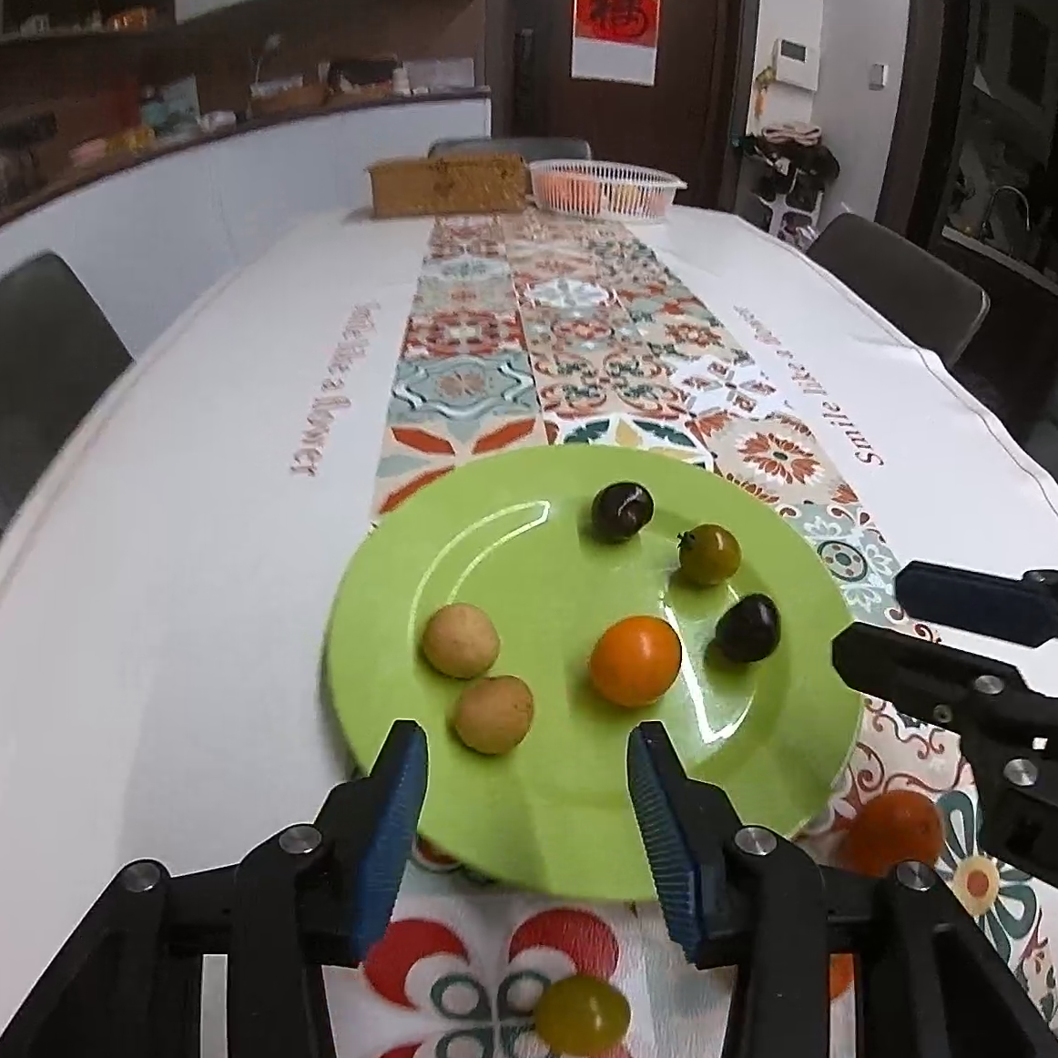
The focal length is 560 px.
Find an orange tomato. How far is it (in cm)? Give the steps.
Position in the image: (634, 661)
Edge pixels: (613, 705), (658, 619)
Span in the image = sqrt((658 - 613)^2 + (705 - 619)^2) = 97 px
Actual span: about 3.6 cm
Distance = focal length * actual span / span in the image = 560 * 3.6 / 97 = 20.8 cm
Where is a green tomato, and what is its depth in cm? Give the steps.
Position in the image: (708, 554)
Edge pixels: (710, 523), (710, 587)
Span in the image = 587 - 523 = 64 px
Actual span: about 2.9 cm
Distance = focal length * actual span / span in the image = 560 * 2.9 / 64 = 25.4 cm
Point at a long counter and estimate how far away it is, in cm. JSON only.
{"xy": [246, 179], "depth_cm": 129.6}
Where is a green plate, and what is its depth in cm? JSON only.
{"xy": [534, 794], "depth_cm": 18.3}
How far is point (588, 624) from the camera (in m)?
0.238
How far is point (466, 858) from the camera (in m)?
0.159
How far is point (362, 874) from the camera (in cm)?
6.9
